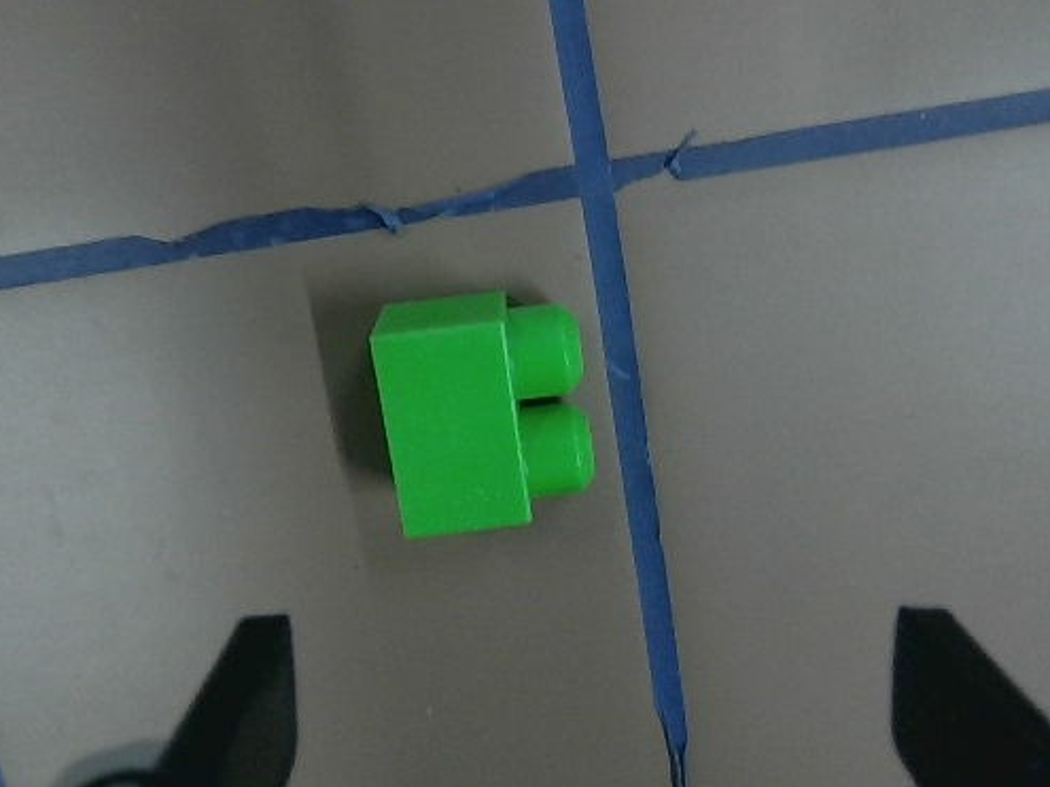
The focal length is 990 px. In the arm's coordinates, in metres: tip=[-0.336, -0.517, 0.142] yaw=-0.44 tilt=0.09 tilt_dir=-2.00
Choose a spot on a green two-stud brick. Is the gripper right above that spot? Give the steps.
Green two-stud brick: at (463, 416)
Going straight down, the gripper lands at: (557, 398)
Error right in the picture ≈ -0.026 m
Error up in the picture ≈ -0.003 m
Picture right, in the arm's axes = (cos(yaw), sin(yaw)) = (cos(-0.44), sin(-0.44)) = (0.905, -0.426)
Picture up, in the arm's axes = (-sin(yaw), cos(yaw)) = (0.426, 0.905)
Move = error right × picture right + error up × picture up = -0.026 × (0.905, -0.426) + (-0.003) × (0.426, 0.905) = (-0.025, 0.008) m
Target = tip + move = (-0.336, -0.517) + (-0.025, 0.008) = (-0.361, -0.509) m
Length of the move = √((-0.025)² + 0.008²) = 0.026 m
Lined up (within 0.02 m)? 0.026 ≥ 0.02, so no
